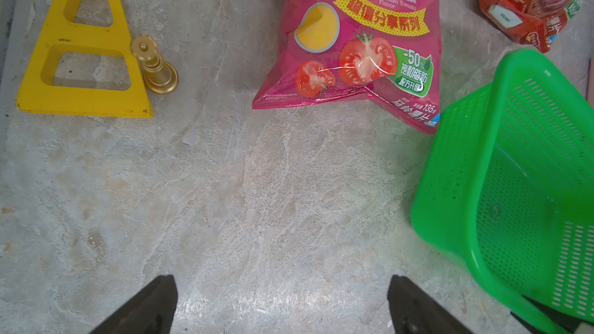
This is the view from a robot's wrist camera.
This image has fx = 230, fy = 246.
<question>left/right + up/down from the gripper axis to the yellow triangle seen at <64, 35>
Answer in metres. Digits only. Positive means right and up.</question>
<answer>-0.190, 0.083</answer>
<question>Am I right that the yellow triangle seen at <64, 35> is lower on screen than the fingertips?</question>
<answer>no</answer>
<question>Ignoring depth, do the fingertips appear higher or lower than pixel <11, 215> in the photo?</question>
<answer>lower</answer>
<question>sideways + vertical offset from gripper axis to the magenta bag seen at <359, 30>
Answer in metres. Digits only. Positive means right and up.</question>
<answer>0.066, 0.086</answer>
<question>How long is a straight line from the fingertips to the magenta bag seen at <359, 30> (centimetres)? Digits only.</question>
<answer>19.3</answer>
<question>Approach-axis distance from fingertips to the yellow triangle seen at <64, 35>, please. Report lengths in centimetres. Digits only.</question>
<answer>15.9</answer>
